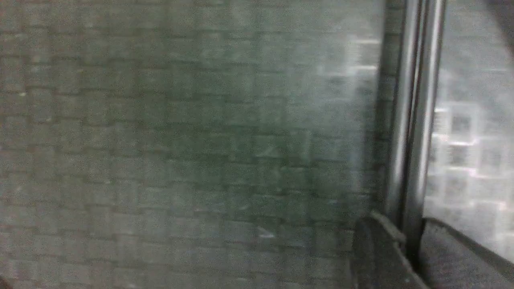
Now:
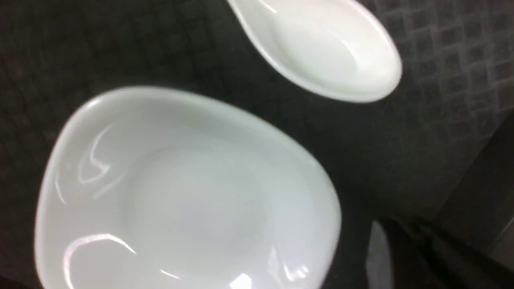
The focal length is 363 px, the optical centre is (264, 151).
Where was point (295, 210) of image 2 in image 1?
out of view
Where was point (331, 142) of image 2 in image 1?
out of view
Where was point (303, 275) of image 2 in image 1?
out of view
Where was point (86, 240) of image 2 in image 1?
out of view
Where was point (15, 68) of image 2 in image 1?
[269, 145]
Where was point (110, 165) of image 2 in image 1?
out of view
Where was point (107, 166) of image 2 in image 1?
out of view
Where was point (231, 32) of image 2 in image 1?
out of view
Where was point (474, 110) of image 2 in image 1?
out of view
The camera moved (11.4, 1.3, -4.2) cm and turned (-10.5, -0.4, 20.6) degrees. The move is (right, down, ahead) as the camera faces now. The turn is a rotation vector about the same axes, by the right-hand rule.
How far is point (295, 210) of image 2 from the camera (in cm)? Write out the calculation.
Same point in image 1: out of view, so can't triangulate
Depth ≈ 17.0 cm
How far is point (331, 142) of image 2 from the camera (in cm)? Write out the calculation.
Same point in image 1: out of view, so can't triangulate
Depth ≈ 17.7 cm
